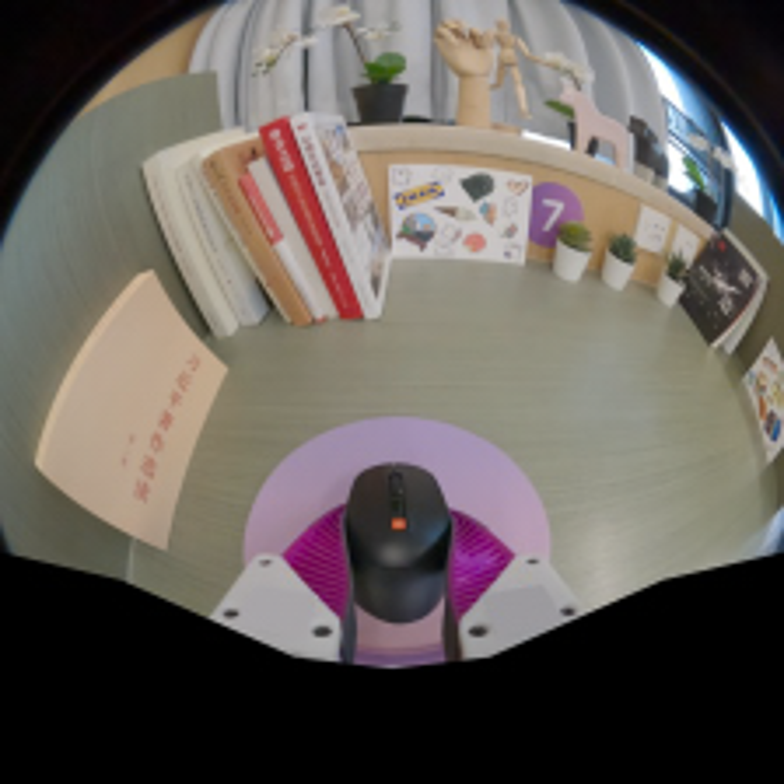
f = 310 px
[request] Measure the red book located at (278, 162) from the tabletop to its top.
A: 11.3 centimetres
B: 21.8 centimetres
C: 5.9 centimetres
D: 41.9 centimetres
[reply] B: 21.8 centimetres
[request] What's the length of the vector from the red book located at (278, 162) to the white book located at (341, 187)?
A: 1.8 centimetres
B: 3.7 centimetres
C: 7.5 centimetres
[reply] C: 7.5 centimetres
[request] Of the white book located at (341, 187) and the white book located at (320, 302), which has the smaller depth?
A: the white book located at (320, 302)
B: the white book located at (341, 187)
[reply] B: the white book located at (341, 187)
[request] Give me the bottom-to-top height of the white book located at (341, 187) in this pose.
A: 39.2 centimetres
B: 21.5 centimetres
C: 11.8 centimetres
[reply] B: 21.5 centimetres
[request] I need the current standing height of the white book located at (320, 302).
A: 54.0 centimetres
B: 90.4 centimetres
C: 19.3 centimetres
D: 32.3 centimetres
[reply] C: 19.3 centimetres
